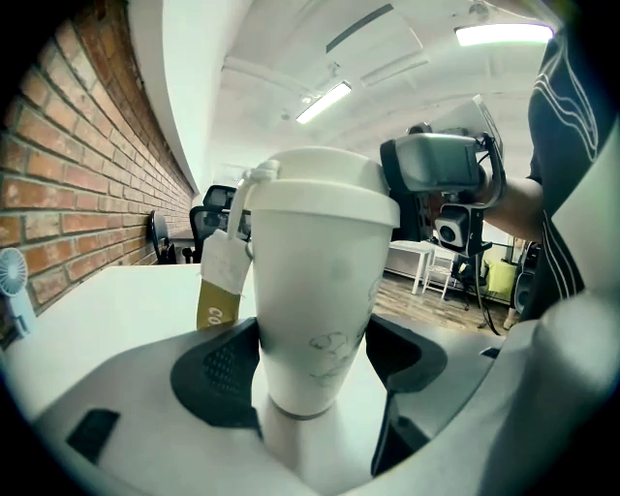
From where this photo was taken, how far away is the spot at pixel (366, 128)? 2.66 m
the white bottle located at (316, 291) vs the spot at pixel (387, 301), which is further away the spot at pixel (387, 301)
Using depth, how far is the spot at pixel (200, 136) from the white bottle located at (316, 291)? 2.09 m
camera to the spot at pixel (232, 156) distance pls 2.53 m
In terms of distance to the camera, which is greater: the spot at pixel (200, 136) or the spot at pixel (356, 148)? the spot at pixel (356, 148)
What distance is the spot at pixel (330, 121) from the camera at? 2.57 m
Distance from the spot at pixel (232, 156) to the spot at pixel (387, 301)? 3.82 m
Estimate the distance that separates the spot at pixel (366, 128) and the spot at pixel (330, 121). 0.84 m
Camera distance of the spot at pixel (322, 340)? 0.06 m
